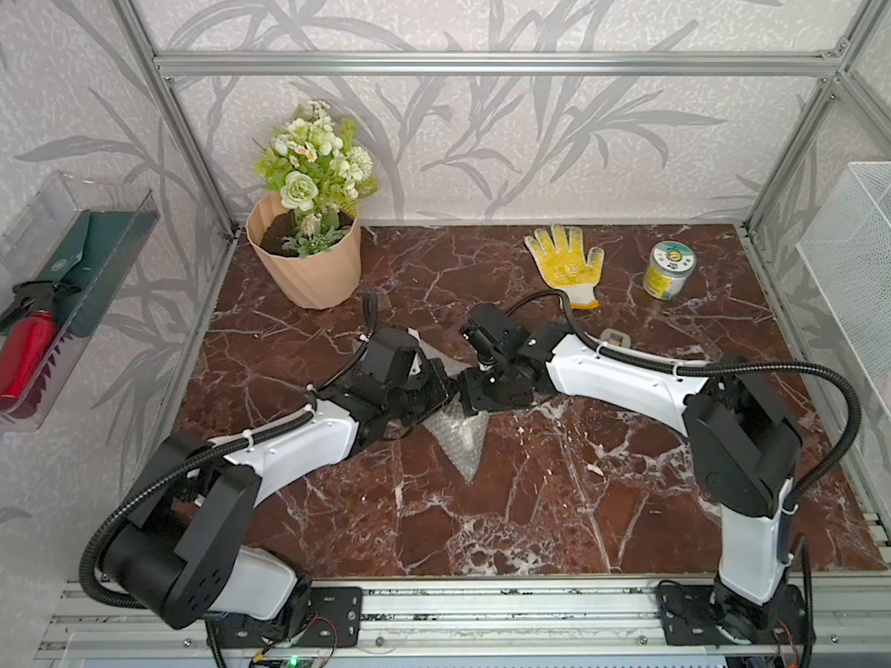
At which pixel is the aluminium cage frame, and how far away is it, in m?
(171, 67), 0.949 m
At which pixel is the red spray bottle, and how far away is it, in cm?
(12, 383), 57.3 cm
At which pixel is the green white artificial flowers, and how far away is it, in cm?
(313, 160), 91.7 cm
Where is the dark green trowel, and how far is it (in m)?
(90, 257), 0.746 m
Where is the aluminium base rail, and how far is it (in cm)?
(74, 618), 76.4 cm
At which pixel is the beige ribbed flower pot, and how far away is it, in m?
(325, 281), 0.983 m
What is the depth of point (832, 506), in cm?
85.1
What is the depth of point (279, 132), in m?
0.948
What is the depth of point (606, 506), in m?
0.851
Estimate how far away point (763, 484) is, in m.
0.492
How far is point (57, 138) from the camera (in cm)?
76.8
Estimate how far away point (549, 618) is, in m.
0.762
